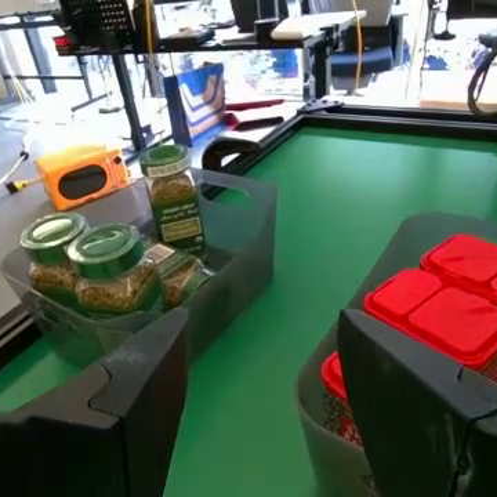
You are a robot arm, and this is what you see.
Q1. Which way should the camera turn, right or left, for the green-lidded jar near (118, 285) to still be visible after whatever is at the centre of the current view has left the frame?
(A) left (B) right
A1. A

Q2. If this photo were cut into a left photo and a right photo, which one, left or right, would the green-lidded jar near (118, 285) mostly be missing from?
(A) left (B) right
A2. B

